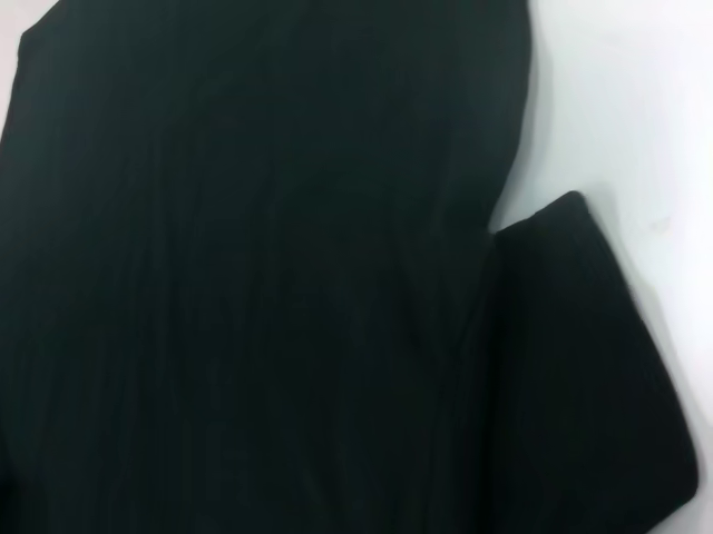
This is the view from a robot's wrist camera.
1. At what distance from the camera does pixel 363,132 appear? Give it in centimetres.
about 32 centimeters
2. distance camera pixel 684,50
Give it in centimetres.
about 23 centimeters
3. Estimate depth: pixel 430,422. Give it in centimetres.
about 25 centimeters
